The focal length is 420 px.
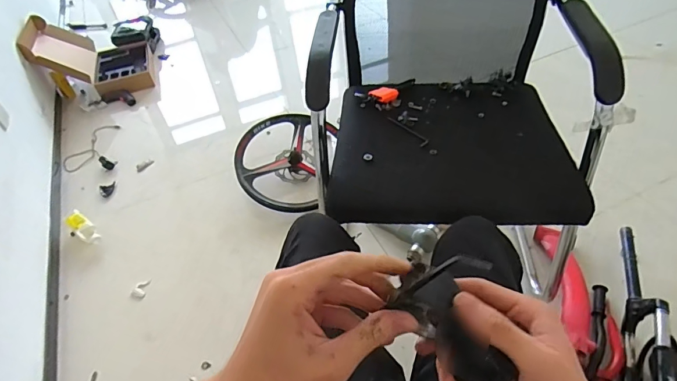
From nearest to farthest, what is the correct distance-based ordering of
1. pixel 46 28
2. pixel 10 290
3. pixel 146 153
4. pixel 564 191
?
pixel 564 191
pixel 10 290
pixel 146 153
pixel 46 28

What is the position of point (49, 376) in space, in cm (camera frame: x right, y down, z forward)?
(-70.3, 45.1, 101.7)

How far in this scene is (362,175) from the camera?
2.738 ft

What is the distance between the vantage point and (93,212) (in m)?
1.390

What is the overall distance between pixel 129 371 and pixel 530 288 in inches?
41.11

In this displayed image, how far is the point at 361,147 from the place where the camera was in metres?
0.867

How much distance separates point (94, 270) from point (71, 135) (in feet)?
2.647

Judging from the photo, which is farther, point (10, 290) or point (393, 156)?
point (10, 290)

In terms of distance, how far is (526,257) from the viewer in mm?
1169

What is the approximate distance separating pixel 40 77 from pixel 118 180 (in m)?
0.686

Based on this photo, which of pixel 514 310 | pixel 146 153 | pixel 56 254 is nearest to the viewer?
pixel 514 310

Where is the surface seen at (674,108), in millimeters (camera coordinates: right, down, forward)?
(1207, -294, 1501)

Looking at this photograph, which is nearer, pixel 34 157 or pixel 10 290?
pixel 10 290

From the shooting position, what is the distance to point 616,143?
55.20 inches

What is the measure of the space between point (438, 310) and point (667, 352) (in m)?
0.839

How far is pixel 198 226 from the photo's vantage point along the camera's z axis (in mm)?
1410

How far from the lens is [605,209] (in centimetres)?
126.4

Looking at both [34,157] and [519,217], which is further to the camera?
[34,157]

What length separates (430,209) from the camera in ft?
2.659

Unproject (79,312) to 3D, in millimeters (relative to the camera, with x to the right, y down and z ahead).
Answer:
(-717, 338, 1159)

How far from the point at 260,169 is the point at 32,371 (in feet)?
2.624

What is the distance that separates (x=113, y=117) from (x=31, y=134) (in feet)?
1.351

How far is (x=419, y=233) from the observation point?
1220mm
